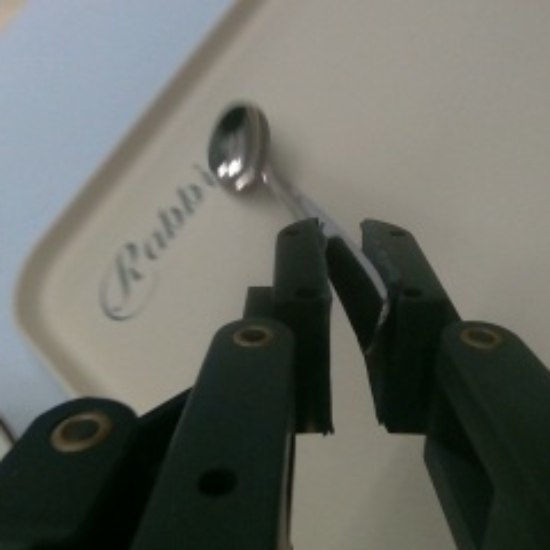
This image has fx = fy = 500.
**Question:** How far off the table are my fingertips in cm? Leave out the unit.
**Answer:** 7

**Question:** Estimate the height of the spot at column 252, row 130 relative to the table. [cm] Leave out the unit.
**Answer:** 2

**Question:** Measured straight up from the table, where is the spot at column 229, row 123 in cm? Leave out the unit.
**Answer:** 2

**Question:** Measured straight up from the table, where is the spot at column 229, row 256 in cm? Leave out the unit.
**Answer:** 0

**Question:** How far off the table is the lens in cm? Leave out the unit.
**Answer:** 16

